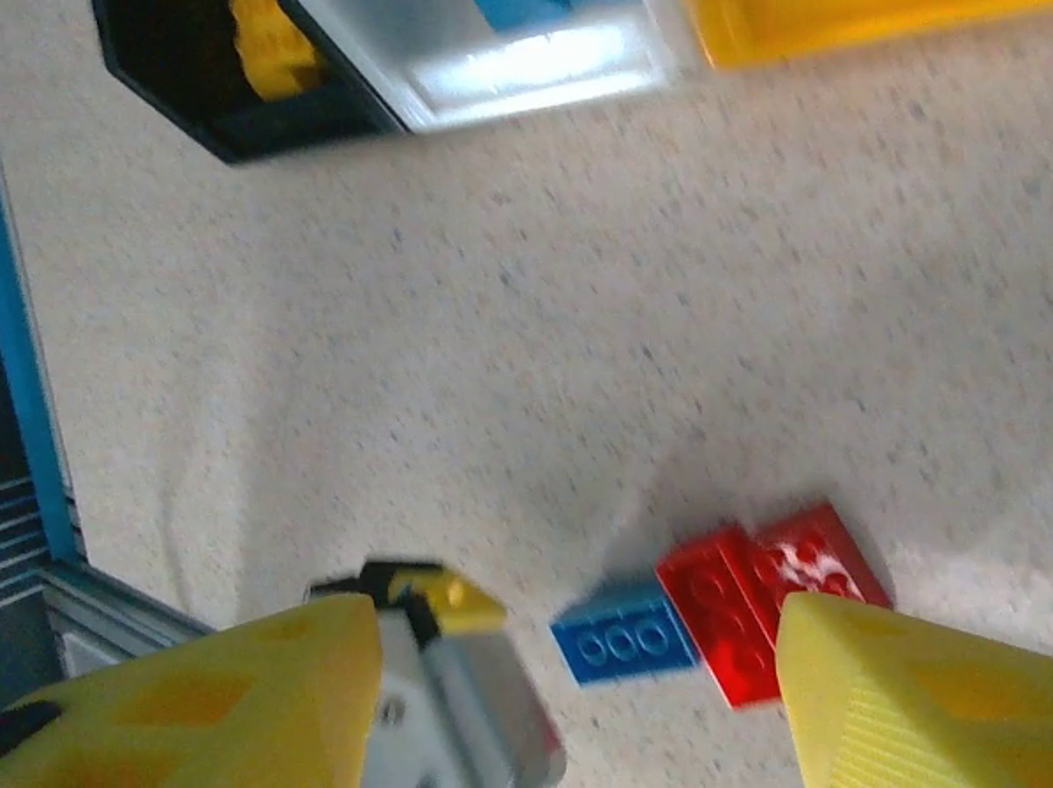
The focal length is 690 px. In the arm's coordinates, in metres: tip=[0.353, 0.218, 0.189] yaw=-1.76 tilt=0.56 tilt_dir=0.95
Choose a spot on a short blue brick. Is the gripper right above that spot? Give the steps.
Short blue brick: at (625, 630)
Going straight down, the gripper lands at: (826, 367)
Gap right in the picture ≈ -0.068 m
Gap up in the picture ≈ -0.117 m
Picture right, in the arm's axes = (cos(yaw), sin(yaw)) = (cos(-1.76), sin(-1.76)) = (-0.188, -0.982)
Picture up, in the arm's axes = (-sin(yaw), cos(yaw)) = (0.982, -0.188)
Move = gap right × picture right + gap up × picture up = -0.068 × (-0.188, -0.982) + (-0.117) × (0.982, -0.188) = (-0.102, 0.089) m
Goal = tip + move = (0.353, 0.218) + (-0.102, 0.089) = (0.251, 0.307) m
Length of the move = √((-0.102)² + 0.089²) = 0.135 m
Lined up (within 0.02 m)? 0.135 ≥ 0.02, so no
